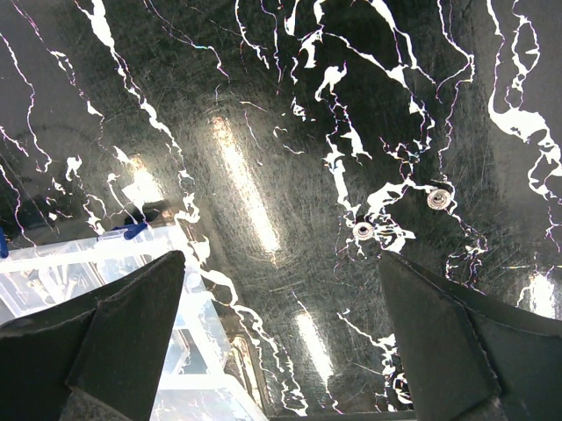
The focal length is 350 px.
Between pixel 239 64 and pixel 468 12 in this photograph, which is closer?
pixel 468 12

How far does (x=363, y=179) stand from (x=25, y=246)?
284mm

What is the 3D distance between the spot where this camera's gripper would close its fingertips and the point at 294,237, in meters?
0.091

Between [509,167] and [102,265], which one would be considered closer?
[509,167]

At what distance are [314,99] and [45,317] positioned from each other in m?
0.164

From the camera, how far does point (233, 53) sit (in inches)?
7.53

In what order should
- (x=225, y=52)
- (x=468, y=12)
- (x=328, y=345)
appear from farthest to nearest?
(x=328, y=345) > (x=225, y=52) > (x=468, y=12)

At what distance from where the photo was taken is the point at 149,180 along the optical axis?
0.783ft

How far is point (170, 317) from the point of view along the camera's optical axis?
13.0cm

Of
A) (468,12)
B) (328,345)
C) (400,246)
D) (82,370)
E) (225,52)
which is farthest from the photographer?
(328,345)

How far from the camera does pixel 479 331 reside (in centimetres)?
7.4

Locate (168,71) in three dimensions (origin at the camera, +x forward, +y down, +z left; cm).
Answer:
(20.2, -8.5, 6.9)

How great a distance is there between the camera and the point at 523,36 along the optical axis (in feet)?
0.540

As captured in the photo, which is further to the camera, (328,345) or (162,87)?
(328,345)

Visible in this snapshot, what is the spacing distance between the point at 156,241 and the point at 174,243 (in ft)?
0.096

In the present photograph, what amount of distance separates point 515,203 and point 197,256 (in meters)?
0.216

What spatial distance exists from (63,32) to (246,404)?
333mm

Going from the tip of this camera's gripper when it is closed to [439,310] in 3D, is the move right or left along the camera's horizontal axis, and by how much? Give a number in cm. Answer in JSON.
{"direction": "right", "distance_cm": 4.4}

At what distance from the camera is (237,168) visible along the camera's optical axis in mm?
223

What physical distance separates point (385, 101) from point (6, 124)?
0.838 feet

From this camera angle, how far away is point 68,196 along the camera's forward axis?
25.8 centimetres

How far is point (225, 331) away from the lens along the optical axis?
296 mm

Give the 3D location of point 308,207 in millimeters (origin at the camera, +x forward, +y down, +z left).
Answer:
(227, -4, -16)

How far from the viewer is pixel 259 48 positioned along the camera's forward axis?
18.8 centimetres

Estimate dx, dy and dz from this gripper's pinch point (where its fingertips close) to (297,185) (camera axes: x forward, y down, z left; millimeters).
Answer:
(72, -38, -10)

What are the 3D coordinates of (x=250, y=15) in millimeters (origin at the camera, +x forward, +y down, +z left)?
(181, -106, 18)

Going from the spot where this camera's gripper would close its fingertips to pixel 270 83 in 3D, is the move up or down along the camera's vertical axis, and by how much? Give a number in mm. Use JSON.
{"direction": "up", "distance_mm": 94}
